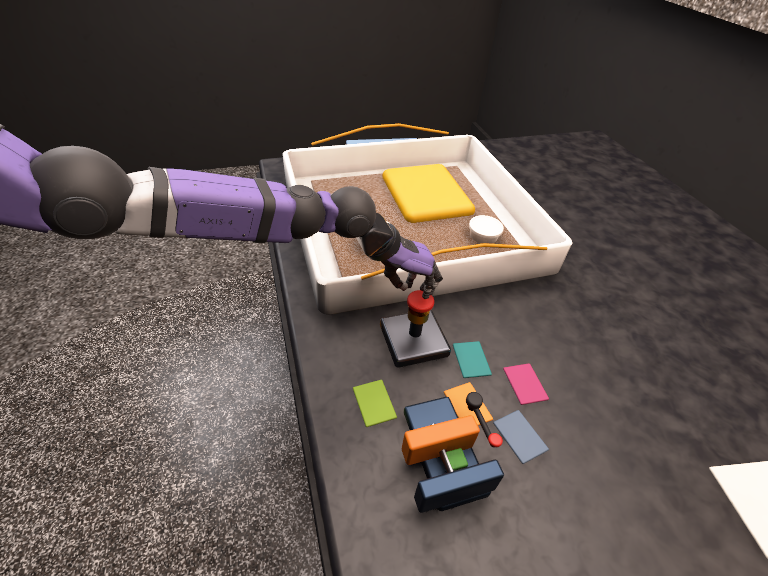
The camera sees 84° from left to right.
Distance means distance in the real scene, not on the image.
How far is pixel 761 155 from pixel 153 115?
2.792 meters

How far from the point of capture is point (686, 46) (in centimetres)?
154.4

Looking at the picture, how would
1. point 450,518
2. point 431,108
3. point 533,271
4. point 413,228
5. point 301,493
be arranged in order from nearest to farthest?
point 450,518 < point 533,271 < point 413,228 < point 301,493 < point 431,108

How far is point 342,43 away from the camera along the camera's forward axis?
2451 mm

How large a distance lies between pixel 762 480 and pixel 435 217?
2.776 ft

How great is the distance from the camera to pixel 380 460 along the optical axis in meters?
0.720

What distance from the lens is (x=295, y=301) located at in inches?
37.94

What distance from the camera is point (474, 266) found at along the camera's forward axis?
963mm

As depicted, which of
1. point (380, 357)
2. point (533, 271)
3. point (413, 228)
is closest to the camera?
point (380, 357)

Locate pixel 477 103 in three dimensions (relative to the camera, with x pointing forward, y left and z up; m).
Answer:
(2.959, -0.648, 1.278)

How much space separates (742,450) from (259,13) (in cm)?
261.4

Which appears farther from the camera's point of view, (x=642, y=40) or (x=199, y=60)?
(x=199, y=60)

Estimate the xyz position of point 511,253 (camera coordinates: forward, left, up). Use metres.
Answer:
(0.974, -0.291, 0.079)

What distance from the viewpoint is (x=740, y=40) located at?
4.515 feet

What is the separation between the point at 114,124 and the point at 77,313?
3.888 feet

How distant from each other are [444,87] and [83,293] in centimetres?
238.0

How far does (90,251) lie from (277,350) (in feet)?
3.833

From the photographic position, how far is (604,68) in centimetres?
190.6

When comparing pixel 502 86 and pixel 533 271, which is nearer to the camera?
pixel 533 271

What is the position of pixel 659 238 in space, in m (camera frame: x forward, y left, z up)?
(1.218, -0.785, 0.141)

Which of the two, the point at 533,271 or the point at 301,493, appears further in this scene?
the point at 301,493

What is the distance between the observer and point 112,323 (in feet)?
5.983

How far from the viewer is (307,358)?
33.73 inches
